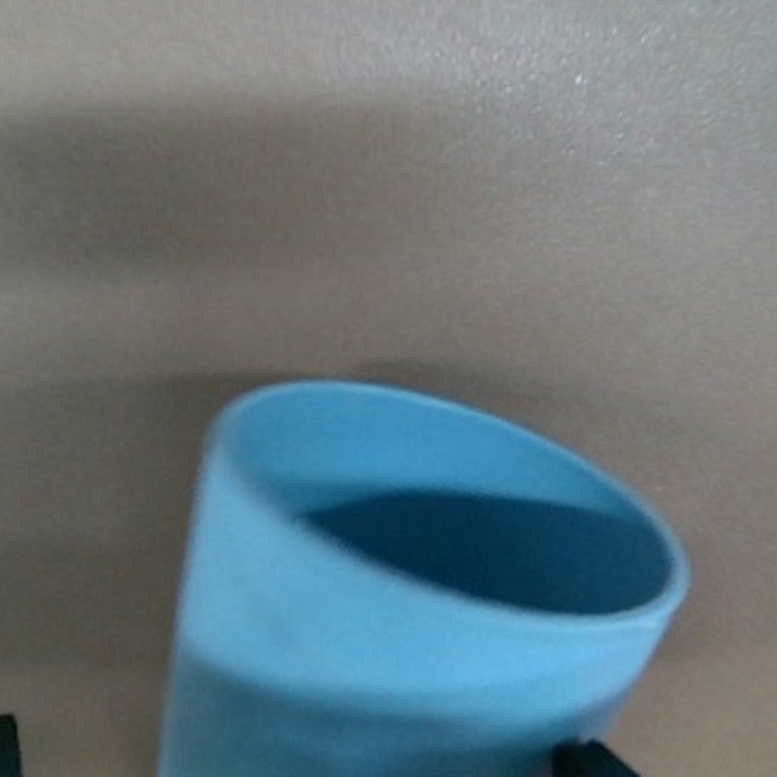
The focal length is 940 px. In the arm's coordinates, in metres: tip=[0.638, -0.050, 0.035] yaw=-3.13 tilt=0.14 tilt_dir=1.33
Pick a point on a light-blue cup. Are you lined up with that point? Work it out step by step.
Light-blue cup: at (425, 599)
Going straight down, the gripper lands at: (296, 727)
Offset right in the picture ≈ 0.020 m
Offset up in the picture ≈ 0.042 m
Picture right, in the arm's axes = (cos(yaw), sin(yaw)) = (cos(-3.13), sin(-3.13)) = (-1.000, -0.012)
Picture up, in the arm's axes = (-sin(yaw), cos(yaw)) = (0.012, -1.000)
Move = offset right × picture right + offset up × picture up = 0.020 × (-1.000, -0.012) + 0.042 × (0.012, -1.000) = (-0.019, -0.042) m
Goal = tip + move = (0.638, -0.050) + (-0.019, -0.042) = (0.619, -0.092) m
Distance to move = √((-0.019)² + (-0.042)²) = 0.046 m
Lined up (within 0.02 m)? 0.046 ≥ 0.02, so no
